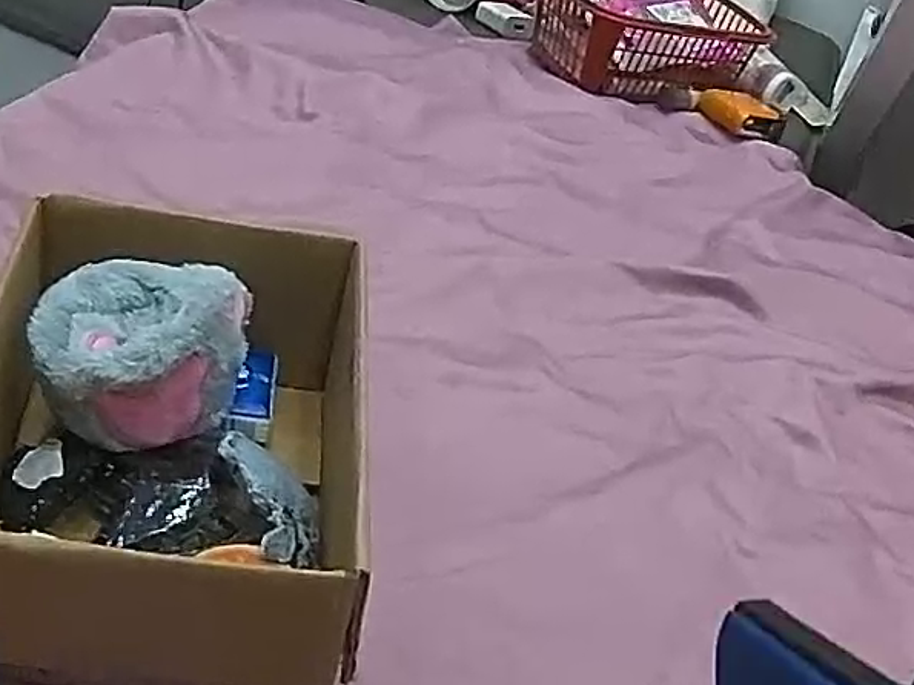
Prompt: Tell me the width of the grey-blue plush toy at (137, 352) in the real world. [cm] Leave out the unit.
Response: 9.0

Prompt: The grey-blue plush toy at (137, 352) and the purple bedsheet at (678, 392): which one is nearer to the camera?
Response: grey-blue plush toy

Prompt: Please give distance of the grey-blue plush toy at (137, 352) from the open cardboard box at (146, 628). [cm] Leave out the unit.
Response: 11.4

